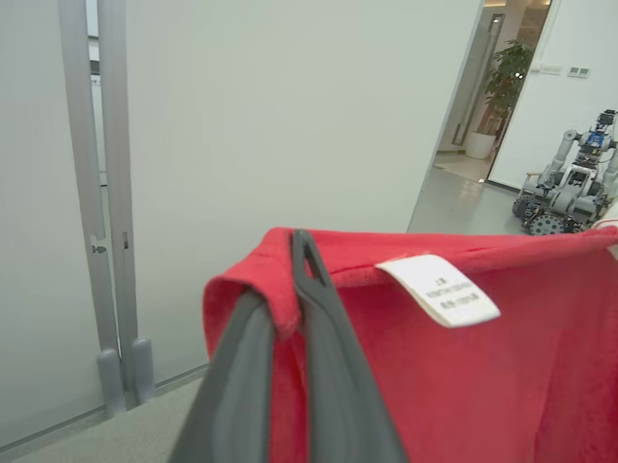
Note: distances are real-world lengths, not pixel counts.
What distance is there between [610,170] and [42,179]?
141.06 inches

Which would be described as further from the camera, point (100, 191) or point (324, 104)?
point (324, 104)

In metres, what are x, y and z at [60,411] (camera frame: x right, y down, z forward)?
(-0.519, 0.381, 0.604)

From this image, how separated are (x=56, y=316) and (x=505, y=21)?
5.137m

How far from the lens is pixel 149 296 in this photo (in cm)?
62.8

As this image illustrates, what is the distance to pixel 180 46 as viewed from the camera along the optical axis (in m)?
0.463

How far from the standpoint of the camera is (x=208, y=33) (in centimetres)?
48.2

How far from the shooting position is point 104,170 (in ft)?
1.549

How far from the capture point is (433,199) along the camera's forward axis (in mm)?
3362

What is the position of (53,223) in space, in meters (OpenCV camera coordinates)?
(-0.404, -0.012, 0.454)

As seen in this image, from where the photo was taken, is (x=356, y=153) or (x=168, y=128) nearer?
(x=168, y=128)

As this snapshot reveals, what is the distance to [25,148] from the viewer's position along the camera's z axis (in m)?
0.389

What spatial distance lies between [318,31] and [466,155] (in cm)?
471.5

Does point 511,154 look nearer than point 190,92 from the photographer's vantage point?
No

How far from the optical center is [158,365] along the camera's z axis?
0.725 m

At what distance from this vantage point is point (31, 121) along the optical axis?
1.247 feet

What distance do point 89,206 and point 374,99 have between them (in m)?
0.690
